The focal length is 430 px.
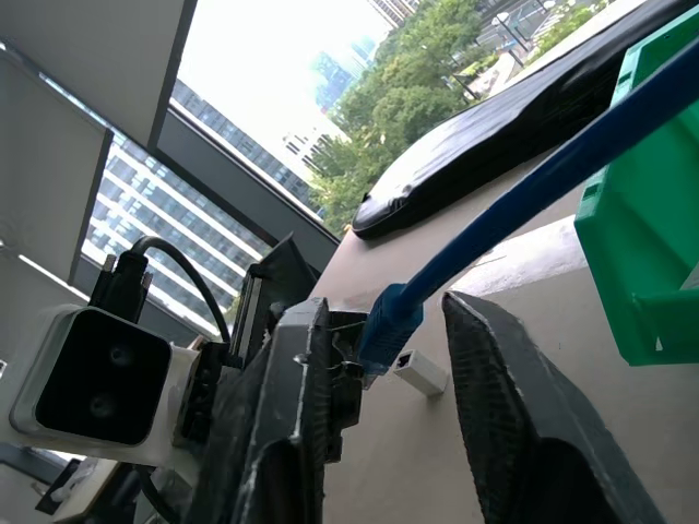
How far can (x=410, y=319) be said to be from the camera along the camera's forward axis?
100 millimetres

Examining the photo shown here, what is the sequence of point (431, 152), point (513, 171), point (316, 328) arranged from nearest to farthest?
1. point (316, 328)
2. point (513, 171)
3. point (431, 152)

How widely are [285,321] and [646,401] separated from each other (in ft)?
0.613

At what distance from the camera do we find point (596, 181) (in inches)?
7.32

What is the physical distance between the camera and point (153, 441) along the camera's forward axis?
0.171 m

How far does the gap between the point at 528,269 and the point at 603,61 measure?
219 millimetres

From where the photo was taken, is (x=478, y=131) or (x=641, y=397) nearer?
(x=641, y=397)

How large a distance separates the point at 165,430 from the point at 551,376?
0.159 metres

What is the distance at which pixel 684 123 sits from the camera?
0.737 feet

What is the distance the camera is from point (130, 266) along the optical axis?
0.186m

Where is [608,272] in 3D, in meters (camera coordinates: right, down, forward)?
(0.109, 0.004, 0.174)

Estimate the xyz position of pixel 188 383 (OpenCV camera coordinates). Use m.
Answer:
(-0.066, 0.052, 0.183)

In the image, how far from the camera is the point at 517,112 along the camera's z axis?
0.452 m

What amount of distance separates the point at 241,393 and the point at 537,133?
46.1 centimetres

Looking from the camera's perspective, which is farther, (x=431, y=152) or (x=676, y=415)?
(x=431, y=152)

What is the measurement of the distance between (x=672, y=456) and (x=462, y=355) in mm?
149

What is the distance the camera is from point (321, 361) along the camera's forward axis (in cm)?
8.2

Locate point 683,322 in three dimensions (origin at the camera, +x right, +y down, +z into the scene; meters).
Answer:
(0.128, 0.023, 0.160)

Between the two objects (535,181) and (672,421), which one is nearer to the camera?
(535,181)

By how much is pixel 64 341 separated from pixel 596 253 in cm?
20.5

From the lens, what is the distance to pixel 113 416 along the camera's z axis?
15.8cm

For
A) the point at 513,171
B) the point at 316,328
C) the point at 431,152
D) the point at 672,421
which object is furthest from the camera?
the point at 431,152

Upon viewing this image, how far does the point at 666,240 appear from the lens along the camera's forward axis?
0.192m
